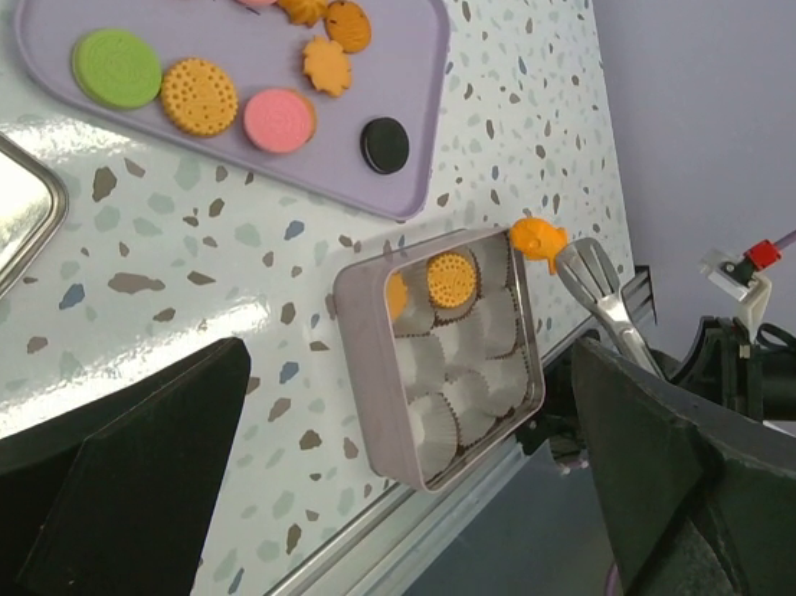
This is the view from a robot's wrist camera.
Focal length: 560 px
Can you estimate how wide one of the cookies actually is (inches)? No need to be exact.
I'd say 2 inches.
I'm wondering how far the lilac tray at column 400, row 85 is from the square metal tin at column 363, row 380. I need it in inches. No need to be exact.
Close to 10 inches.
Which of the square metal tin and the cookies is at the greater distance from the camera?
I think the square metal tin.
